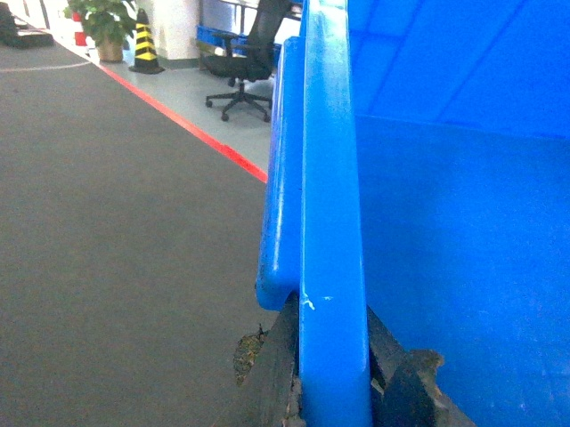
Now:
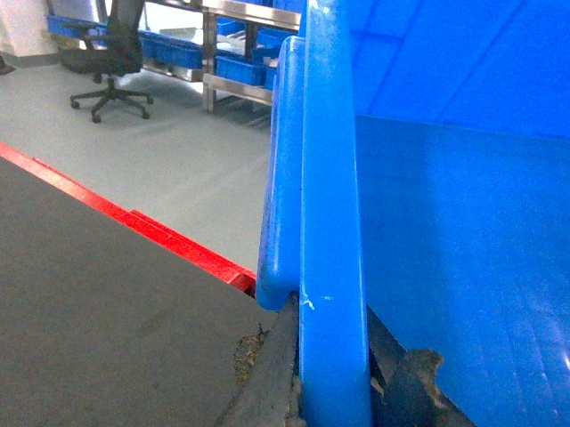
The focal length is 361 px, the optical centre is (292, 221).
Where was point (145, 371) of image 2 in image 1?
hidden
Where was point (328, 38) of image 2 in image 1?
moved
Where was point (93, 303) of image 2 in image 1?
hidden
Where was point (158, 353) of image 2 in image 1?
hidden
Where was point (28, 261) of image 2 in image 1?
[227, 225]
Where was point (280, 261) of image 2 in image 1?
moved
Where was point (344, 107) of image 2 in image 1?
moved
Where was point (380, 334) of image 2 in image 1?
on the gripper
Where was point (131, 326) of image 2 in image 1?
hidden
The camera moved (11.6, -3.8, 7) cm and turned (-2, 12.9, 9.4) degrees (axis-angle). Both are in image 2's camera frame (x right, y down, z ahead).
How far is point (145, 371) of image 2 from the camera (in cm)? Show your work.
Same point in image 1: hidden, so can't triangulate
Depth: about 35.5 cm
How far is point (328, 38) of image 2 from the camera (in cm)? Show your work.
Same point in image 1: it moved, so can't triangulate
Depth: about 12.2 cm
